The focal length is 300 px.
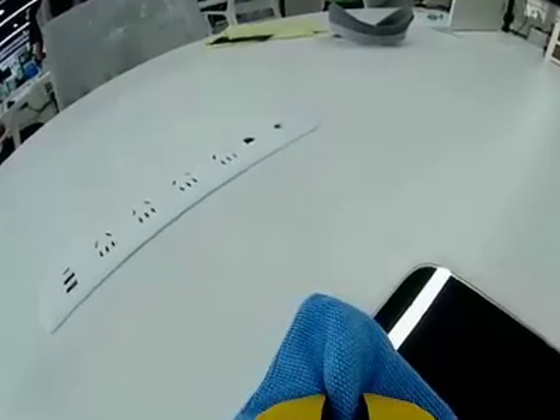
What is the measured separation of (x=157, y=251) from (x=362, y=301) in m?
0.144

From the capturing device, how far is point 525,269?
151mm

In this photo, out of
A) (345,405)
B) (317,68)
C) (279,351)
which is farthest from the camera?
(317,68)

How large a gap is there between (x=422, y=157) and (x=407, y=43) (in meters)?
0.470

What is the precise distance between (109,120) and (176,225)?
12.27 inches

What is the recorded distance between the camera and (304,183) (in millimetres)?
229

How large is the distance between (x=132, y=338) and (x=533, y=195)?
13.25 inches

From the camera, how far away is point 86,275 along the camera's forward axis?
0.649 feet

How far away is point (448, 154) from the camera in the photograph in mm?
242

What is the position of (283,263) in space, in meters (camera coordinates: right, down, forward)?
(0.002, 0.032, 0.180)

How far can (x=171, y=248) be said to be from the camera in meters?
0.202

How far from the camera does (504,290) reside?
144 millimetres

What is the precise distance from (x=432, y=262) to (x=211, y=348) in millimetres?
142

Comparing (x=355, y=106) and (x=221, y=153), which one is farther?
(x=355, y=106)

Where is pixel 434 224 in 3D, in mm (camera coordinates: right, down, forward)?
(106, 7, 187)

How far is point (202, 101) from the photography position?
14.64 inches

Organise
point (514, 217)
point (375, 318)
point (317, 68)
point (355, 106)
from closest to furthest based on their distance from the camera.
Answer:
point (375, 318) → point (514, 217) → point (355, 106) → point (317, 68)

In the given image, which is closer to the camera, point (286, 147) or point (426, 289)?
point (426, 289)

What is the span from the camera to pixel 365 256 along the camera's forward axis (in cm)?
17.6

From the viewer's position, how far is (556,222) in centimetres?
17.5

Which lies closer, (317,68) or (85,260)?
(85,260)

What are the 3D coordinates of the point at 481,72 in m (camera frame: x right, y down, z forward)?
(0.354, -0.282, 0.428)

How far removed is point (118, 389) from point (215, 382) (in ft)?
0.217
